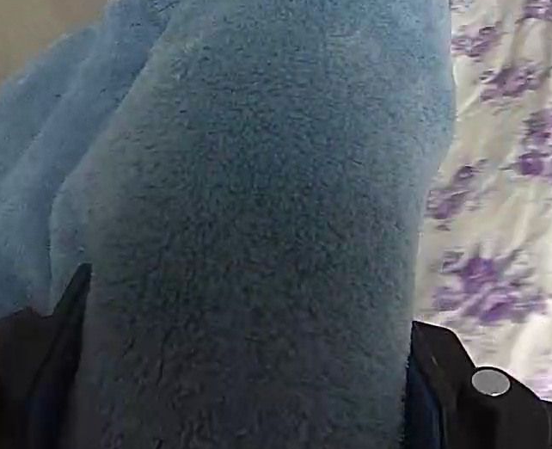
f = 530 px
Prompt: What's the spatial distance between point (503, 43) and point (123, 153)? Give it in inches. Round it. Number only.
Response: 14

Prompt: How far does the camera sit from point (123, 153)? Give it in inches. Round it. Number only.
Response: 4

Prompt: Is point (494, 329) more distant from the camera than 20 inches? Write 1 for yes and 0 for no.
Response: 0

